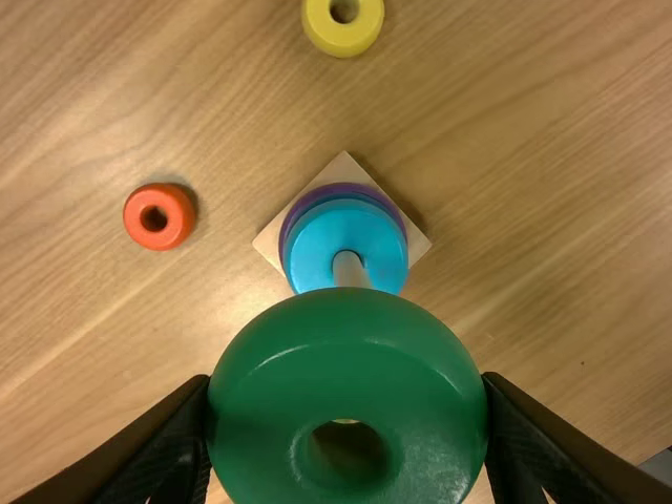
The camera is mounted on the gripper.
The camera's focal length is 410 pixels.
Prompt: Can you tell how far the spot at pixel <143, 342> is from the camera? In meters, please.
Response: Roughly 0.294 meters.

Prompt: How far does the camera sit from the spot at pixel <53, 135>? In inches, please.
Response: I'd say 10.4 inches.

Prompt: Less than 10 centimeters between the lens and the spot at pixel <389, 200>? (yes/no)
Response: no

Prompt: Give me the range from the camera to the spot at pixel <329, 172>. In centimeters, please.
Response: I'd say 25.4 centimeters.

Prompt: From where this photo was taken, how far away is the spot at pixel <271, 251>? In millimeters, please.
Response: About 263 millimeters from the camera.

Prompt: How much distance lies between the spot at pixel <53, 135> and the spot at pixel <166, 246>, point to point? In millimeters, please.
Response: Estimated: 104 millimeters.

